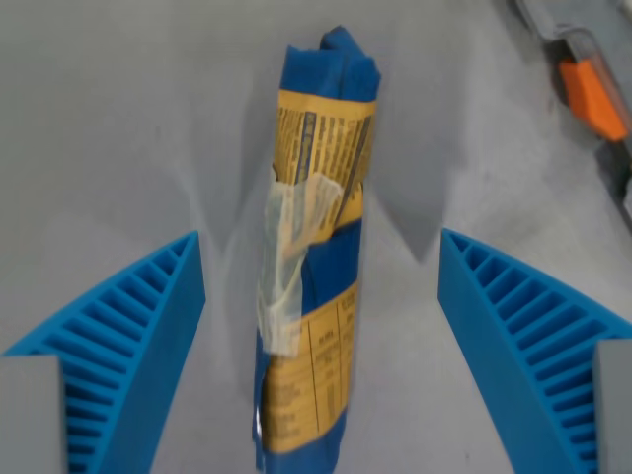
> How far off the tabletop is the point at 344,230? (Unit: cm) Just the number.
1.6
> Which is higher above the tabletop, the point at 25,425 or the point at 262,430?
point at 25,425
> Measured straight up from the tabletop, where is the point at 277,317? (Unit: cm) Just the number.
3.6
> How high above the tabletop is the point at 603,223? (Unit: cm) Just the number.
0.0
